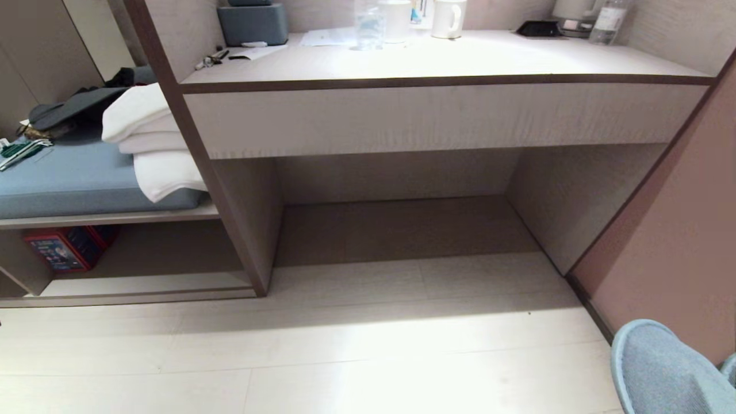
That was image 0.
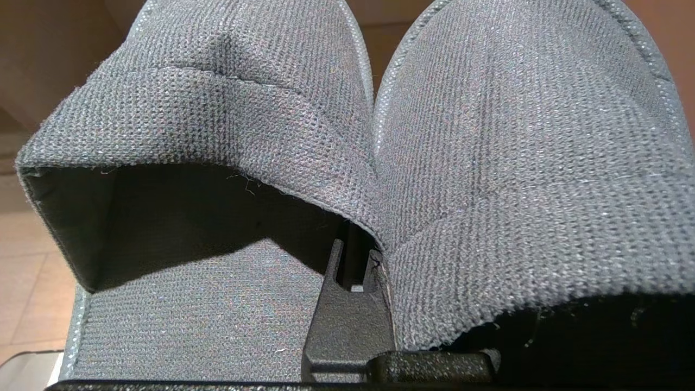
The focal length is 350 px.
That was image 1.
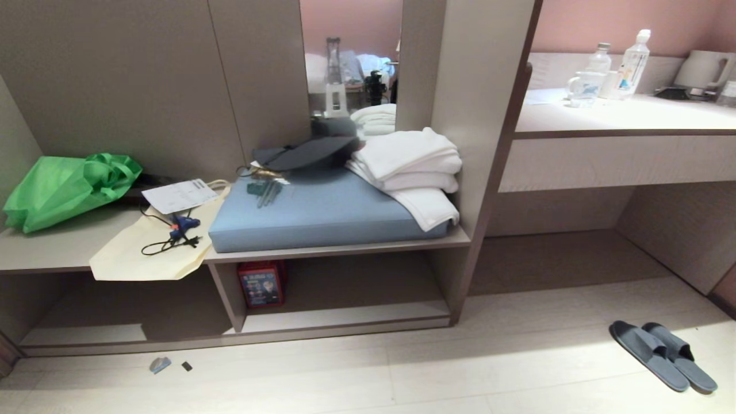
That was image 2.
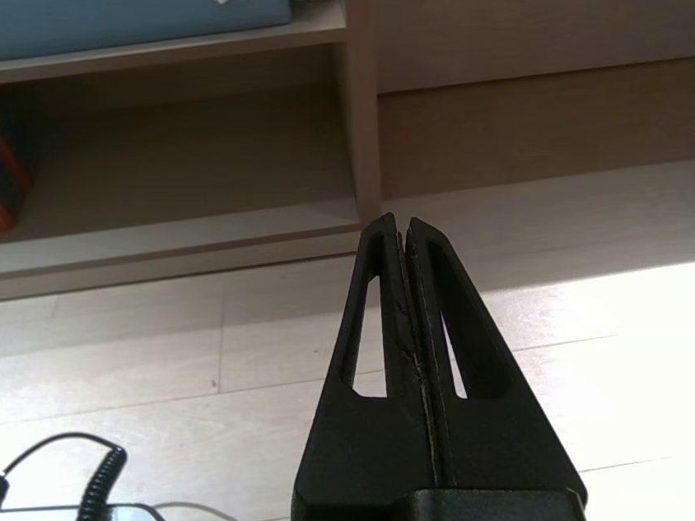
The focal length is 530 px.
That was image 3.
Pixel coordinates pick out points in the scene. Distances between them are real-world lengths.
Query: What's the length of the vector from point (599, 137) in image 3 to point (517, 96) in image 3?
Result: 0.231 meters
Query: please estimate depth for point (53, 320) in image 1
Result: 0.710 meters
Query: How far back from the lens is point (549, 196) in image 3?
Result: 1.055 meters
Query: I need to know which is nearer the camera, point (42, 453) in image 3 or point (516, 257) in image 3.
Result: Point (42, 453) in image 3
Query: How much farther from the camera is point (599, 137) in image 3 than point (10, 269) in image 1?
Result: 0.384 meters
